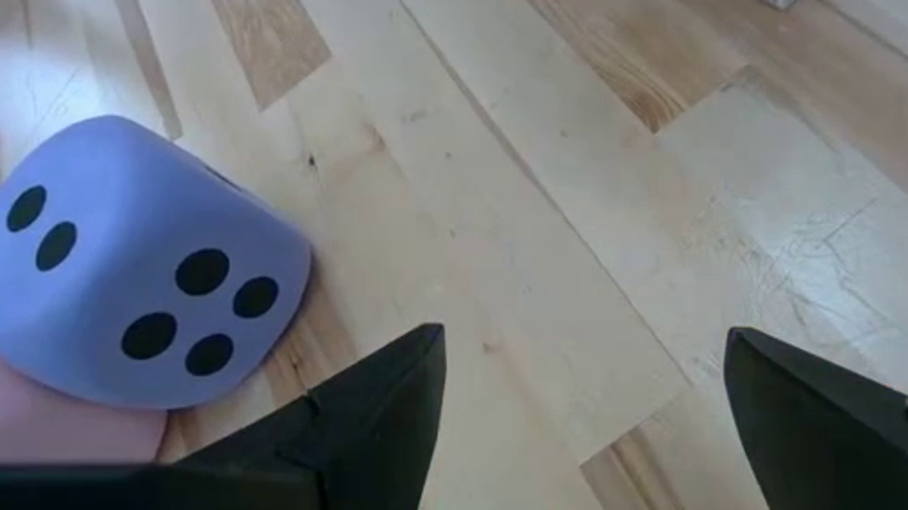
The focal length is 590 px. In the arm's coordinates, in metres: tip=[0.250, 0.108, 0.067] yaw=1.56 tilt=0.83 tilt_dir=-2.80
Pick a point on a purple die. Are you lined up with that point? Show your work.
Purple die: pixel (136, 266)
Where the gripper would land, going straight down: (661, 407)
Gap right in the picture ≈ -0.143 m
Gap up in the picture ≈ 0.037 m
Picture right, in the arm's axes = (cos(yaw), sin(yaw)) = (cos(1.56), sin(1.56)) = (0.011, 1.000)
Picture up, in the arm's axes = (-sin(yaw), cos(yaw)) = (-1.000, 0.011)
Move = gap right × picture right + gap up × picture up = -0.143 × (0.011, 1.000) + 0.037 × (-1.000, 0.011) = (-0.039, -0.143) m
New position = tip + move = (0.250, 0.108) + (-0.039, -0.143) = (0.211, -0.035) m
Length of the move = √((-0.039)² + (-0.143)²) = 0.148 m
Lined up (within 0.02 m)? 0.148 ≥ 0.02, so no
